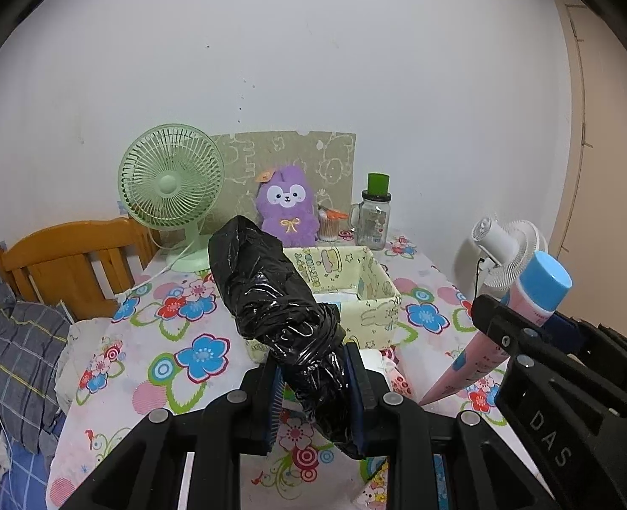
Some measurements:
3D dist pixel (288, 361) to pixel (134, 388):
332 mm
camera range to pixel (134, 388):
265 mm
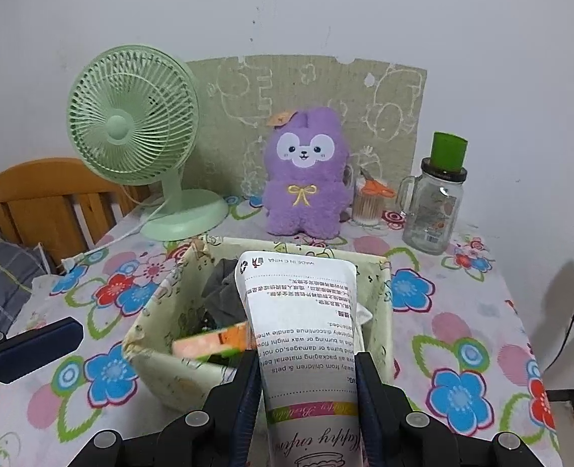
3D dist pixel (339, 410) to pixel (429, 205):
409 mm
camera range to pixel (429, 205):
427 mm
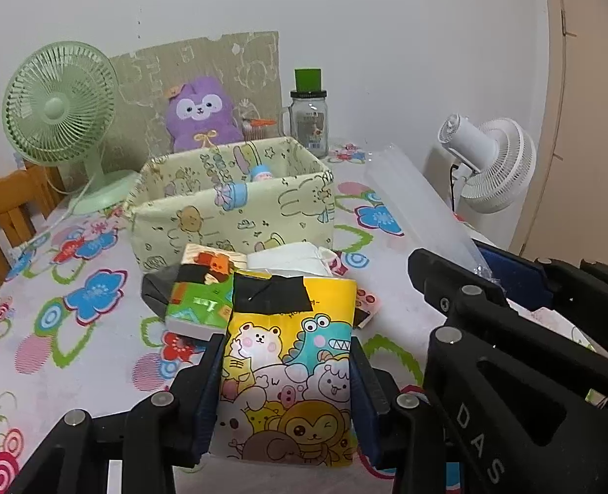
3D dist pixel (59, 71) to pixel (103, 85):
85 mm
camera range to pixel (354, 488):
139 mm
